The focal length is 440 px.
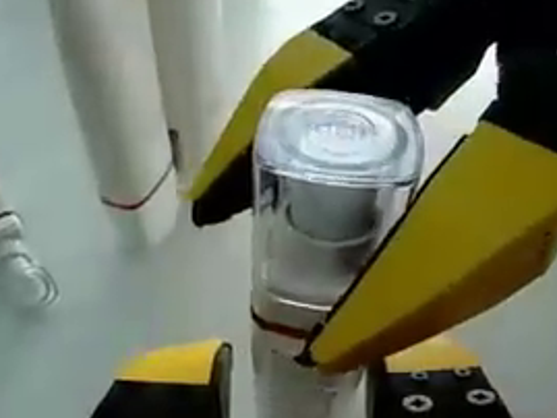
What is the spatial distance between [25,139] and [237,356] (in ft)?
0.739

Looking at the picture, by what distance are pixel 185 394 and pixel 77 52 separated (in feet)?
0.381

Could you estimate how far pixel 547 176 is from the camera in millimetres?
57

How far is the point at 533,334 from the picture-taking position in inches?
6.67

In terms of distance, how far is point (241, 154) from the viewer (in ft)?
0.299

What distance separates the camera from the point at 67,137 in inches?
11.06

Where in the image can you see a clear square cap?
(330, 189)

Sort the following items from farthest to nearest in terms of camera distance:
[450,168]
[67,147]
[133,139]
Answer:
1. [67,147]
2. [133,139]
3. [450,168]

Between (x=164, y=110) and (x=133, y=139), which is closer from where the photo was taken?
(x=133, y=139)

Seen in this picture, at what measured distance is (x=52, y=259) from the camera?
7.99 inches

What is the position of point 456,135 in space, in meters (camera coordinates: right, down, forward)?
(0.124, -0.048, 0.284)

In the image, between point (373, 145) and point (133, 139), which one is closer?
point (373, 145)

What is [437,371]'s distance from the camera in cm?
8.5

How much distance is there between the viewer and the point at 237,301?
0.192 m

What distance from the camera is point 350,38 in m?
0.092

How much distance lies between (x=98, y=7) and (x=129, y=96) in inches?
1.53

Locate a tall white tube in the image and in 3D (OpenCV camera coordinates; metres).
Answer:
(100, 30), at (-0.062, -0.059, 0.133)

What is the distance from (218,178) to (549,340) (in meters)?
0.168

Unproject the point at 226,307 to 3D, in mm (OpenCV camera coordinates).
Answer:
(-22, 44, 189)
